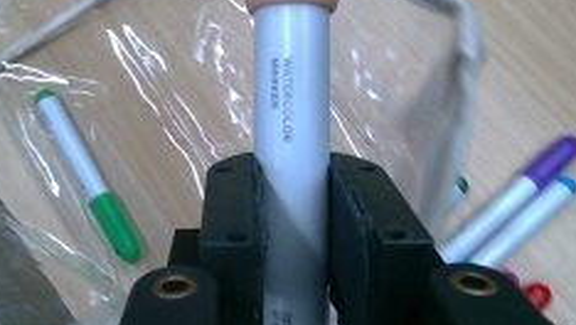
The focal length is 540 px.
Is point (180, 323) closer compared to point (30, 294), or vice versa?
point (180, 323)

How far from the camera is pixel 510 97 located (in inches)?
15.12

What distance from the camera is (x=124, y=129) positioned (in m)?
0.359

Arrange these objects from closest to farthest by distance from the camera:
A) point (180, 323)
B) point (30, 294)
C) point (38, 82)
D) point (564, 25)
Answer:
point (180, 323)
point (30, 294)
point (38, 82)
point (564, 25)

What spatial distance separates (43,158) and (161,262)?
0.354 feet

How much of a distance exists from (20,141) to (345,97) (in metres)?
0.225

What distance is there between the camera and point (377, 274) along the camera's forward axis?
7.8cm

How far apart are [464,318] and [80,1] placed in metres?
0.393

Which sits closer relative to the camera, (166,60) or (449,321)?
(449,321)

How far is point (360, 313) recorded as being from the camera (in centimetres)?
8.2

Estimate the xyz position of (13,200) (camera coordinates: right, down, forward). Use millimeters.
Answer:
(-181, 25, 338)

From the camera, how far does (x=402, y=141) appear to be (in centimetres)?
37.0

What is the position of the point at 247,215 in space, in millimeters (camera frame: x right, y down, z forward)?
(-7, 8, 84)

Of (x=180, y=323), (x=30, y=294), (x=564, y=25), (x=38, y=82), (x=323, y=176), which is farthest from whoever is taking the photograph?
(x=564, y=25)

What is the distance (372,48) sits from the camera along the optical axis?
0.390 metres

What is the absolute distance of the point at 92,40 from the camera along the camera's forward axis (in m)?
0.378

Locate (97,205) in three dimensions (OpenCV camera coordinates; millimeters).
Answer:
(-120, 27, 327)

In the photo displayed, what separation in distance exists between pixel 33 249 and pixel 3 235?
53 millimetres

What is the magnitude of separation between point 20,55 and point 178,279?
359 millimetres

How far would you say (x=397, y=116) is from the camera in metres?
0.375

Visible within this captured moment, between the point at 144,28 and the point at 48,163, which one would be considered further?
the point at 144,28

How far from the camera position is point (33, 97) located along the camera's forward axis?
36.2 centimetres

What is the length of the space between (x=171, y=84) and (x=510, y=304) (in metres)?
0.329
